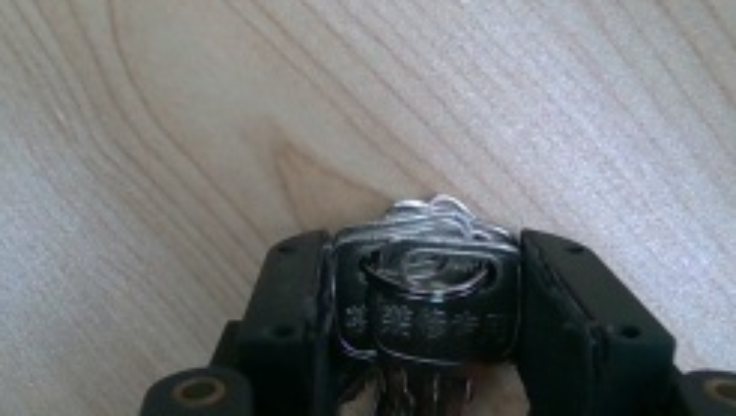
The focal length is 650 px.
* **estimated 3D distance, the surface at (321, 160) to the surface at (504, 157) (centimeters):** 3.1
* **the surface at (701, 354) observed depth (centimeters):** 11.0
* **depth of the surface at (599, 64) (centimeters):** 11.0
